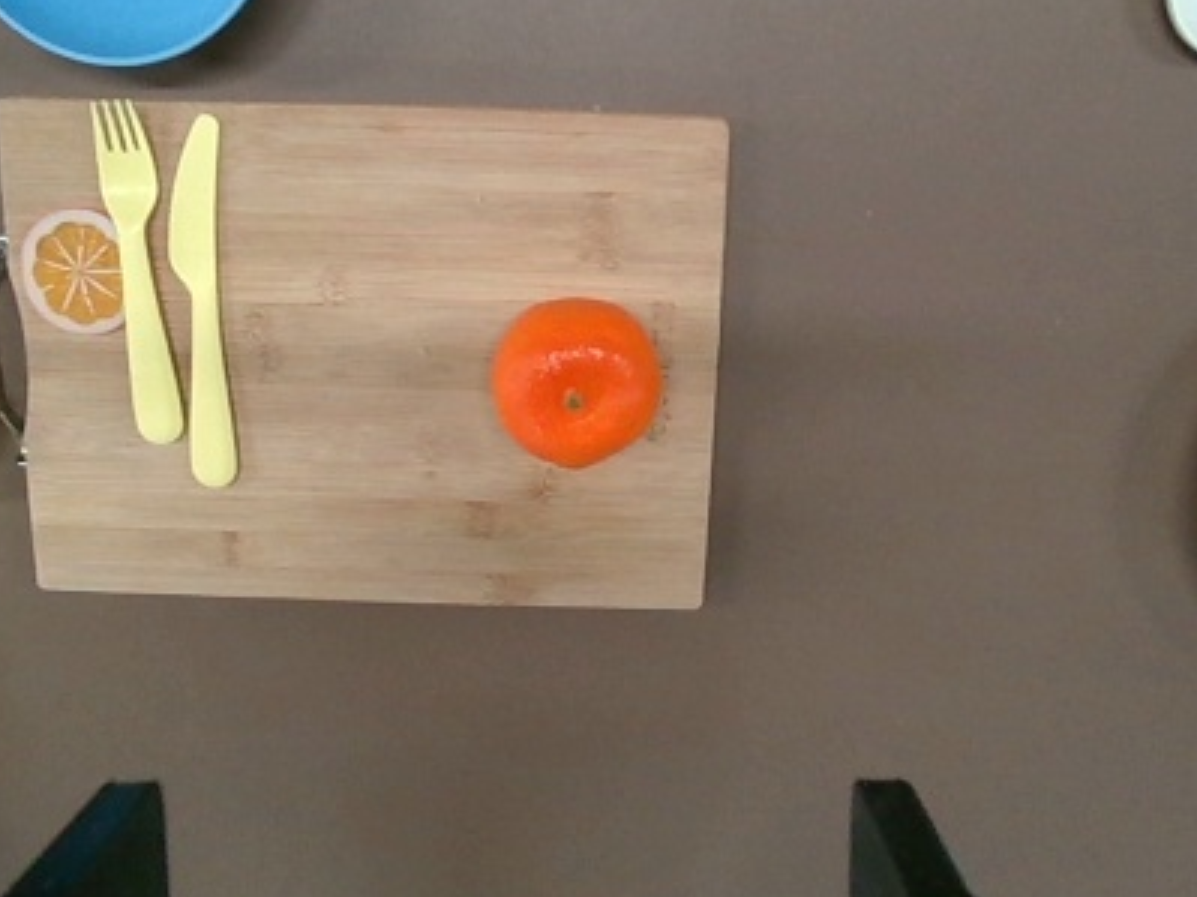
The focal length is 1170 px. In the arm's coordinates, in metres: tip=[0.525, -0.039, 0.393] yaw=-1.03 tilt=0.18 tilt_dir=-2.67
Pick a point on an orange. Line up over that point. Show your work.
Orange: pixel (571, 370)
Where the gripper would land: (571, 283)
Gap right in the image ≈ 0.001 m
Gap up in the image ≈ -0.025 m
Image right, in the arm's axes = (cos(yaw), sin(yaw)) = (cos(-1.03), sin(-1.03)) = (0.515, -0.857)
Image up, in the arm's axes = (-sin(yaw), cos(yaw)) = (0.857, 0.515)
Move = gap right × image right + gap up × image up = 0.001 × (0.515, -0.857) + (-0.025) × (0.857, 0.515) = (-0.021, -0.014) m
Goal = tip + move = (0.525, -0.039) + (-0.021, -0.014) = (0.504, -0.053) m
Distance to move = √((-0.021)² + (-0.014)²) = 0.025 m
Lined up already (within 0.02 m)? 0.025 ≥ 0.02, so no
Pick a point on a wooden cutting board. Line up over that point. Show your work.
Wooden cutting board: pixel (391, 235)
Where the gripper would land: (571, 283)
Gap right in the image ≈ -0.081 m
Gap up in the image ≈ 0.024 m
Image right, in the arm's axes = (cos(yaw), sin(yaw)) = (cos(-1.03), sin(-1.03)) = (0.515, -0.857)
Image up, in the arm's axes = (-sin(yaw), cos(yaw)) = (0.857, 0.515)
Move = gap right × image right + gap up × image up = -0.081 × (0.515, -0.857) + 0.024 × (0.857, 0.515) = (-0.021, 0.082) m
Goal = tip + move = (0.525, -0.039) + (-0.021, 0.082) = (0.504, 0.043) m
Distance to move = √((-0.021)² + 0.082²) = 0.085 m
Lined up already (within 0.02 m)? 0.085 ≥ 0.02, so no
